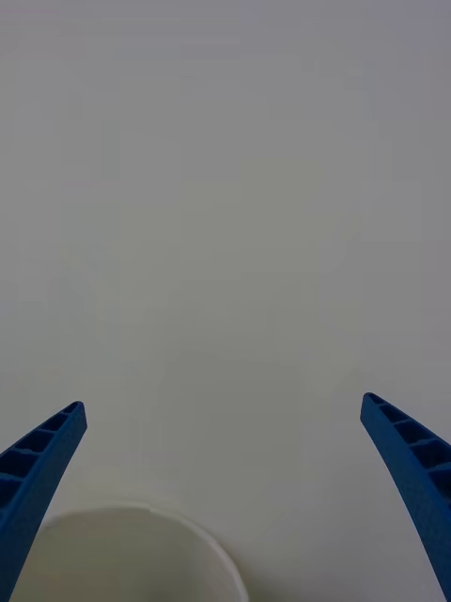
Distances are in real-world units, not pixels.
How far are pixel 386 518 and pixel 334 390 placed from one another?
3.81 inches

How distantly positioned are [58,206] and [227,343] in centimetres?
22.3

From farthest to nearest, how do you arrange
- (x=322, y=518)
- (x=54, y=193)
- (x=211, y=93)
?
(x=54, y=193) → (x=211, y=93) → (x=322, y=518)

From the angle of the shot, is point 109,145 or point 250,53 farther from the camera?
point 109,145

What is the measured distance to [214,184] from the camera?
1.007ft

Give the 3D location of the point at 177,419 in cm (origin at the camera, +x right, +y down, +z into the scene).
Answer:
(-4.0, 10.4, 33.2)

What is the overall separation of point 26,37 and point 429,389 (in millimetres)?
492

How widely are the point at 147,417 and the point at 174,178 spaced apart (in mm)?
219

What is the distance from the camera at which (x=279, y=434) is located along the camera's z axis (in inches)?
11.36

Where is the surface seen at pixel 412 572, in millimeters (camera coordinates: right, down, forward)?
(133, 188, 256)

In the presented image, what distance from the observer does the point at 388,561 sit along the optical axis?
26.3 cm

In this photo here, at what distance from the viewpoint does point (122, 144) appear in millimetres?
337

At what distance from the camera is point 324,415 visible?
27.2 centimetres

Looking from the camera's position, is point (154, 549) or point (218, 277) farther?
point (154, 549)

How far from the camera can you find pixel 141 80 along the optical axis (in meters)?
0.334

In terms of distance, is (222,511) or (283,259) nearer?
(283,259)

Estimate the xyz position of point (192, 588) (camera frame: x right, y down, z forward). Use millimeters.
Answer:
(-26, 247, 317)

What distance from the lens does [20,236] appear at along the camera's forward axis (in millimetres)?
387

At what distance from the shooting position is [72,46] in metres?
0.359

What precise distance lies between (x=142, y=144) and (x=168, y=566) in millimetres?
382

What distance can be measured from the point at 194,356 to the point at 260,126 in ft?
0.644

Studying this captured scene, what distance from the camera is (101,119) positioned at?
0.345 m

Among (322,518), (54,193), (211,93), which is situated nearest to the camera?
(322,518)
